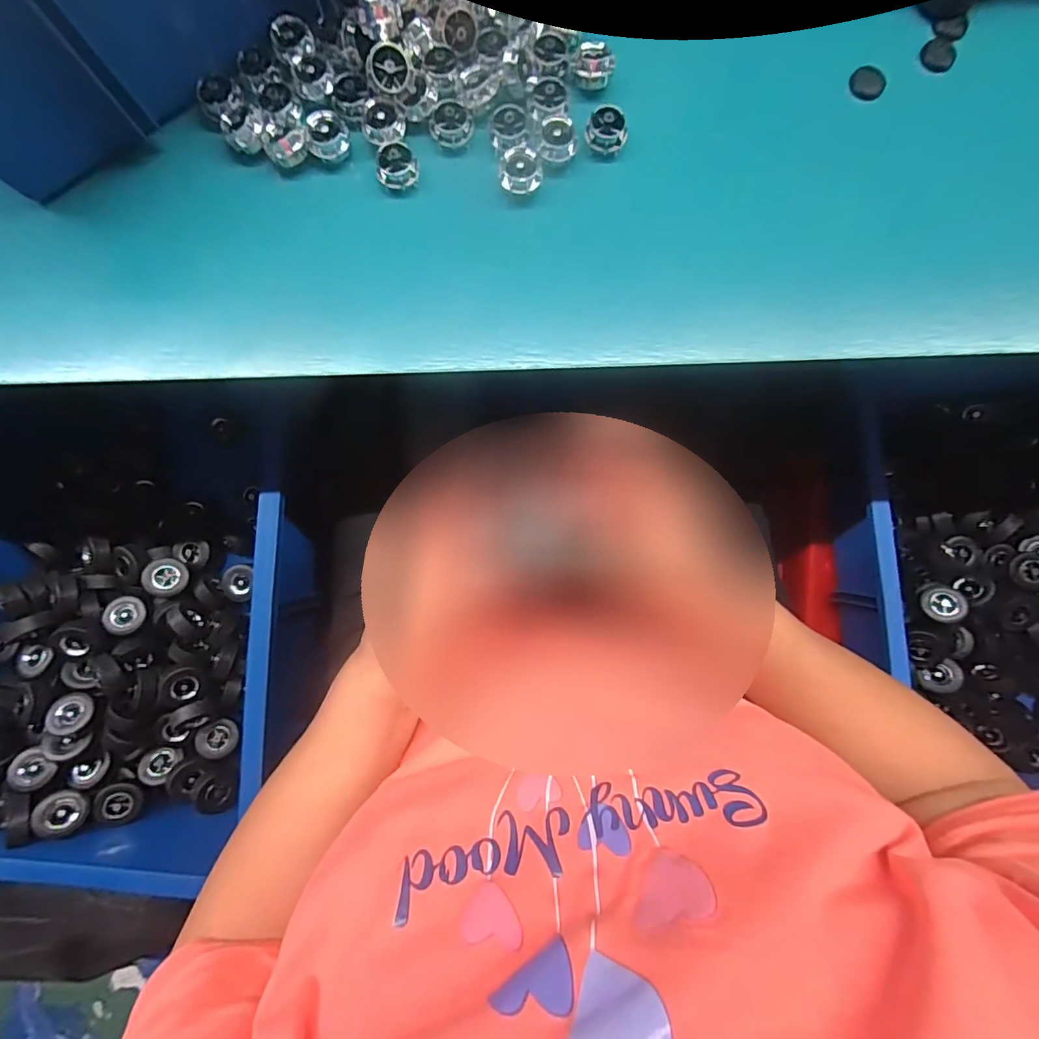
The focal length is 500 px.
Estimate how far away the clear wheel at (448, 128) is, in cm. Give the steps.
Edge pixels: (451, 98), (451, 151)
Real size ≈ 3.1 cm
Size in pixels = 151 - 98 = 53 px
Distance from the camera = focal length · real size / size in pixels = 500 · 3.1 / 53 = 29.2 cm
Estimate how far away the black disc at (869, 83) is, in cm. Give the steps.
Edge pixels: (847, 83), (886, 83)
Real size ≈ 2.4 cm
Size in pixels = 886 - 847 = 39 px
Distance from the camera = focal length · real size / size in pixels = 500 · 2.4 / 39 = 30.8 cm
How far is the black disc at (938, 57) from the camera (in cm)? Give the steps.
Edge pixels: (919, 55), (956, 55)
Real size ≈ 2.4 cm
Size in pixels = 956 - 919 = 37 px
Distance from the camera = focal length · real size / size in pixels = 500 · 2.4 / 37 = 32.4 cm
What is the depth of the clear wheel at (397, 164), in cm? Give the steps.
Edge pixels: (397, 141), (397, 193)
Real size ≈ 3.0 cm
Size in pixels = 193 - 141 = 52 px
Distance from the camera = focal length · real size / size in pixels = 500 · 3.0 / 52 = 28.8 cm
